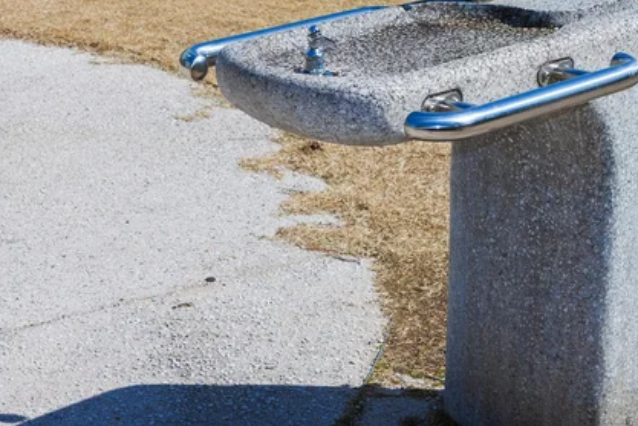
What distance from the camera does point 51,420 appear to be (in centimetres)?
387

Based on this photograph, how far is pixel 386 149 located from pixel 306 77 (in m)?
3.62

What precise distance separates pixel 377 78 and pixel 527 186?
727 mm

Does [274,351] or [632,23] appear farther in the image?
[274,351]

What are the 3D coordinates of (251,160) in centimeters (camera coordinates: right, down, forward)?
(-32, -25, 614)

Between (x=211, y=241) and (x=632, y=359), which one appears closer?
(x=632, y=359)

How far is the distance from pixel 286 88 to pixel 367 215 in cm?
272

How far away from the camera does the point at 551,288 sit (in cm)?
334

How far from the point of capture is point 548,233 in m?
3.29

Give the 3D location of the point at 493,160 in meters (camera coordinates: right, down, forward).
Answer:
(0.45, -0.14, 3.34)

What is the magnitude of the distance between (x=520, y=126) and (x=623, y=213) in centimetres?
34

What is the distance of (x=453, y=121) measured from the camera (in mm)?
2507

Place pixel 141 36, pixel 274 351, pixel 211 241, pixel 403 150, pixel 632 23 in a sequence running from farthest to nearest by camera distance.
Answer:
pixel 141 36
pixel 403 150
pixel 211 241
pixel 274 351
pixel 632 23

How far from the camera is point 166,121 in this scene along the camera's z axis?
21.7 feet

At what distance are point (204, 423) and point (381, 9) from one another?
1.32m

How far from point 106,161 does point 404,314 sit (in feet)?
6.99

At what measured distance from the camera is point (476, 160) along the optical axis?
3.39 meters

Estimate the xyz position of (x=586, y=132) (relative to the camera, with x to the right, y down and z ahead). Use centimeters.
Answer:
(65, -20, 314)

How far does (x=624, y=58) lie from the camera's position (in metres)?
3.00

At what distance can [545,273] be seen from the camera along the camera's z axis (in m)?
3.33

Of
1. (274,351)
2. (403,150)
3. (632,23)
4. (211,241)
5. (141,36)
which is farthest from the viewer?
(141,36)

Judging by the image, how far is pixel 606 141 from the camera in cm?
314
